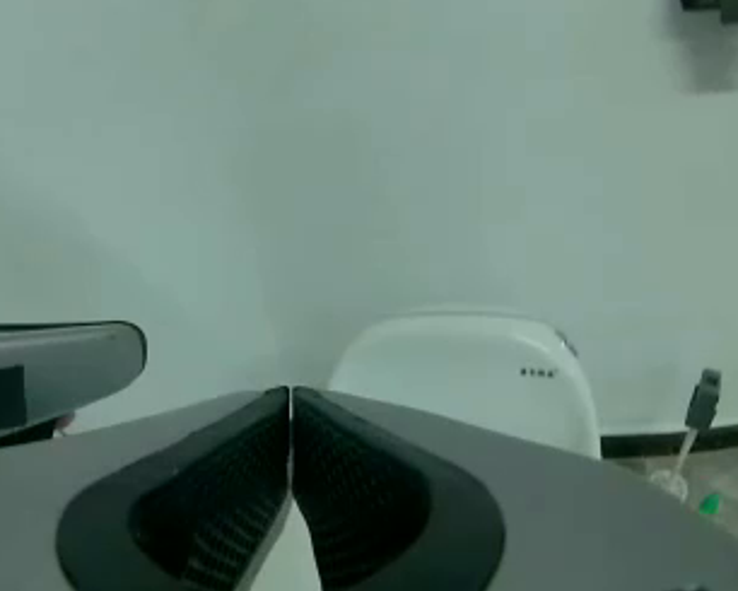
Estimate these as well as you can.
### How far is point 478,350 away from point 8,276 (centimeters)? Round it. Just the number.
71

### What's the camera depth reading for point 8,276 (centimeters)? Round it. Just the number.
40

### Tell me how far into the scene point 256,174 sits, measured from the camera. Use centimeters. Round it. Just the number.
83

### Is point 440,264 nearer to the point the photo was taken from than point 478,350? True or false?
False.

### Going by depth from the camera, is point 531,295 the nearer one relative to point 239,232? True or false?
True.

### How far away from the viewer does point 432,266 sit (centimeters)? Round it. Just the number.
82

### How far apart, point to point, are point 432,266 and point 239,232 (centimeters)? Round it. Just the number.
50

